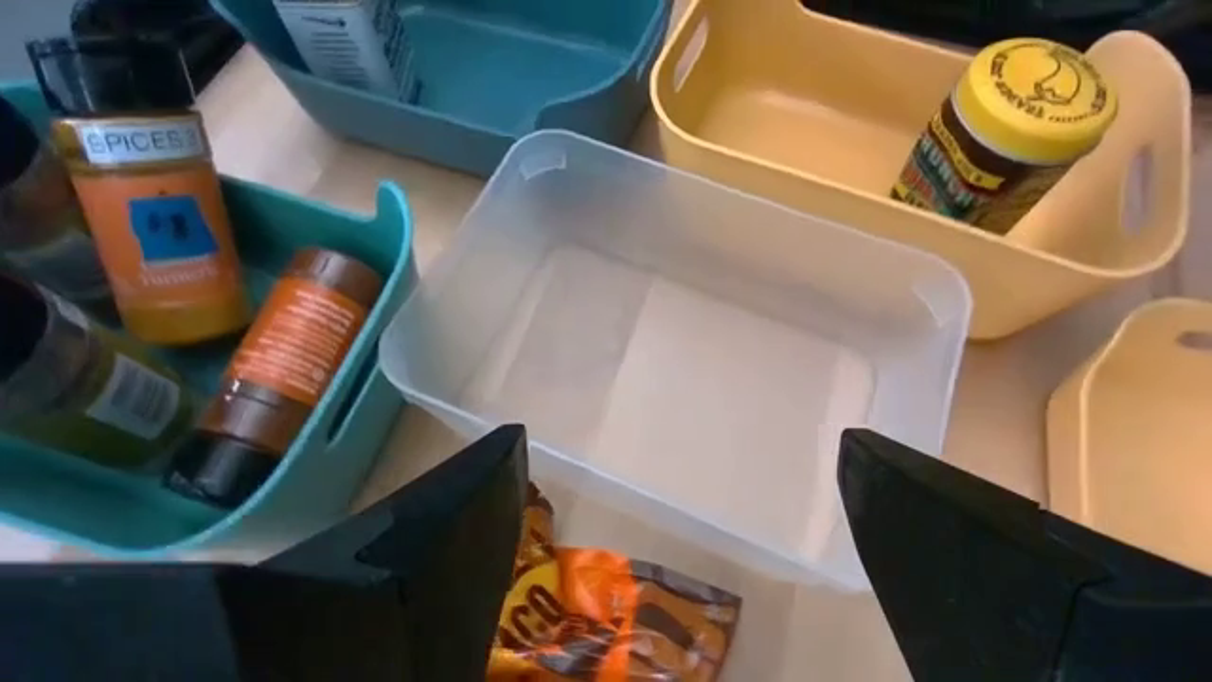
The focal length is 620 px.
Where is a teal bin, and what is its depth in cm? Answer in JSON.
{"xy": [99, 508], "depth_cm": 21.2}
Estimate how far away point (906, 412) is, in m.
0.25
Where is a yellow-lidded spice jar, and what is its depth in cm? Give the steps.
Location: (1025, 116)
Opposite edges: (950, 99), (1061, 177)
Span in pixels = √((1061 − 950)² + (177 − 99)²) = 136 px
Real span ≈ 4.8 cm
Distance = focal length × real span ÷ span in pixels = 620 × 4.8 ÷ 136 = 21.9 cm
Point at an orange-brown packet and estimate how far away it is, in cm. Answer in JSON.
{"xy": [608, 618], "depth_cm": 20.9}
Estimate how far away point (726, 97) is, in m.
0.35
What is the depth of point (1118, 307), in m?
0.30
